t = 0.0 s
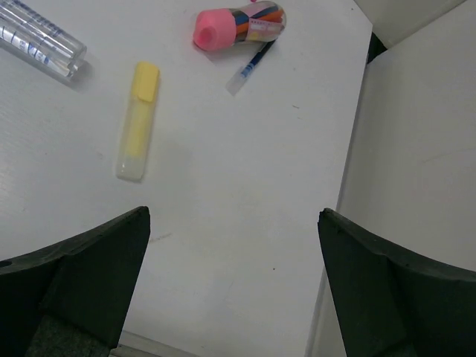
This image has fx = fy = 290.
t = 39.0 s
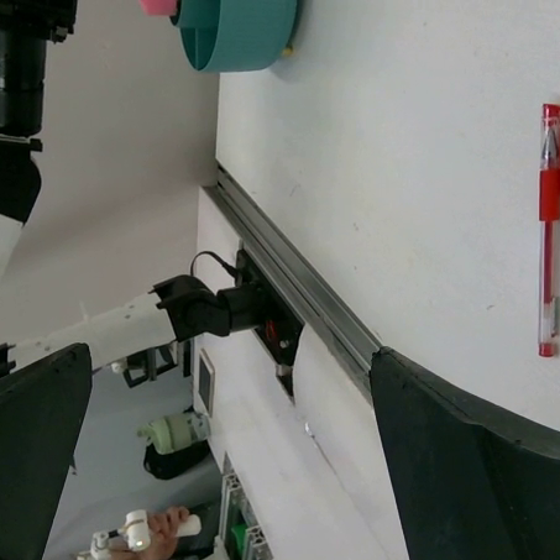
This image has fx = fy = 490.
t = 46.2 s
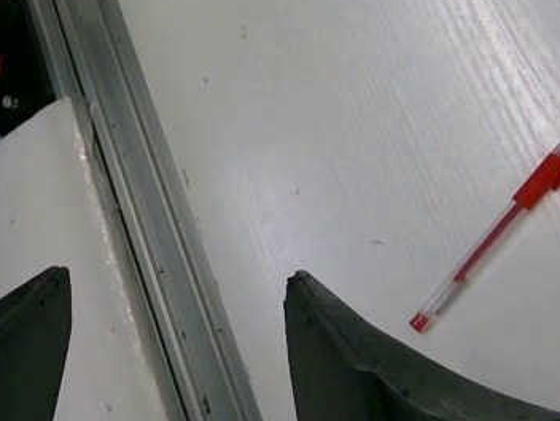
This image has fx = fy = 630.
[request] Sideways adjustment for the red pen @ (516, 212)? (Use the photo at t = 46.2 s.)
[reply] 6.5 in to the right
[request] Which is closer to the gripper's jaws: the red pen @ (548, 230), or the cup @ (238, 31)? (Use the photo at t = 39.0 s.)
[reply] The red pen
